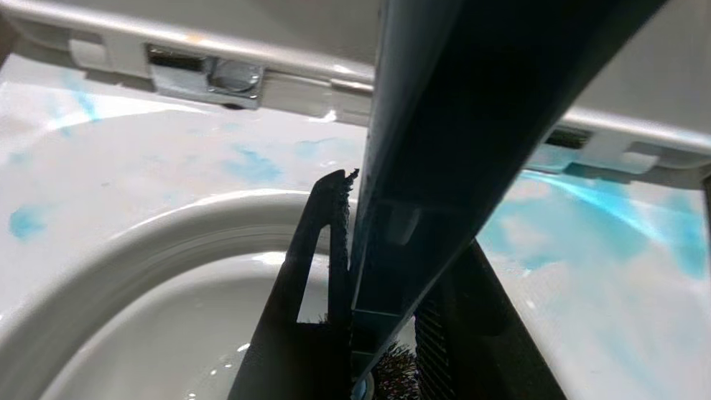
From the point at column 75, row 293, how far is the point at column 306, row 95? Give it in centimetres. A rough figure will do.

15

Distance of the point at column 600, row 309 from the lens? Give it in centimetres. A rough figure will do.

24

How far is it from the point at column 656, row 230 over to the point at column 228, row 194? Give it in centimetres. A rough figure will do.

23

